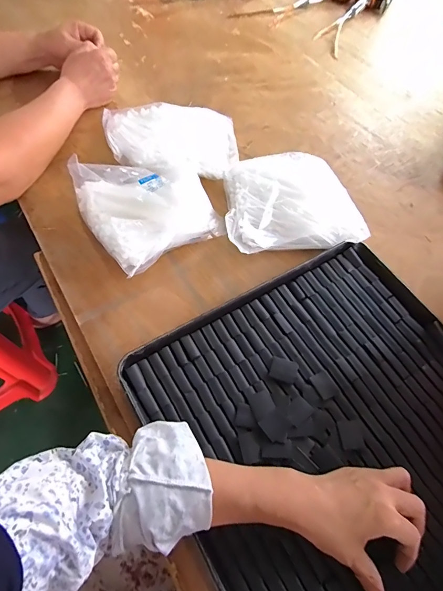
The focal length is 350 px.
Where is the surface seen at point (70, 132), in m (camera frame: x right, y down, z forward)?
(-0.273, -0.296, 0.631)

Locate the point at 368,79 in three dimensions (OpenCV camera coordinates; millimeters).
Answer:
(340, -499, 806)

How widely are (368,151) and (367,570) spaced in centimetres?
65.0

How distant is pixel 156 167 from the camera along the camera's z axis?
56.2 centimetres

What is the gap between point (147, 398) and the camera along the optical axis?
40.2 cm

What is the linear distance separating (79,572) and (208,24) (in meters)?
1.101

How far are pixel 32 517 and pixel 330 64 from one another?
98.5 cm

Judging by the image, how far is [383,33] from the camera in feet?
3.035

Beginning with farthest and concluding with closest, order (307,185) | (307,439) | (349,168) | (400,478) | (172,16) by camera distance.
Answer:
(172,16) > (349,168) > (307,185) > (307,439) > (400,478)

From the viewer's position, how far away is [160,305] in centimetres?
47.6

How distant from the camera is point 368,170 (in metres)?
0.641

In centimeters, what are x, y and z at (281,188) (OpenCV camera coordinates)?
(9.3, -16.6, 54.1)

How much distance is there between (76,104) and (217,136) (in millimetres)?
262

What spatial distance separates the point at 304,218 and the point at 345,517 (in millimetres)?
383

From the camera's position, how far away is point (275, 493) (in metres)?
0.307

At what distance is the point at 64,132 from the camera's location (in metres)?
0.612

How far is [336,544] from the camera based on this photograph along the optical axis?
0.303 meters

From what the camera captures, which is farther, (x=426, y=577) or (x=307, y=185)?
(x=307, y=185)

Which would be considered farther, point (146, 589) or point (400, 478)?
point (146, 589)

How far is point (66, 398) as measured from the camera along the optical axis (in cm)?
114.8

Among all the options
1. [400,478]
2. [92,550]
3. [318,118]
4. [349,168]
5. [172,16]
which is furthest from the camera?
[172,16]

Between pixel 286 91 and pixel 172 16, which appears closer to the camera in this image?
pixel 286 91

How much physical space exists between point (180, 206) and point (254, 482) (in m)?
0.369
